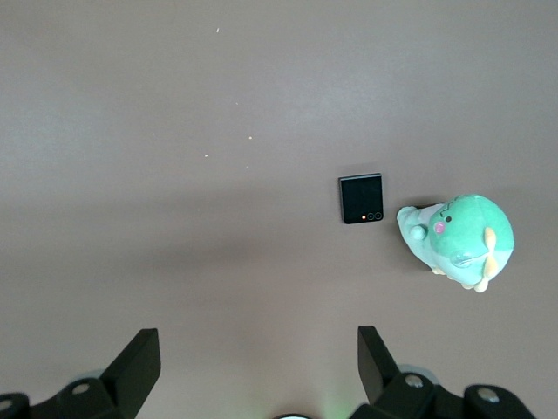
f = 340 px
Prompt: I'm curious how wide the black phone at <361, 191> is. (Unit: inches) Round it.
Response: 3 in

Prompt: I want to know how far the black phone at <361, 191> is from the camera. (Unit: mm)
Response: 583 mm

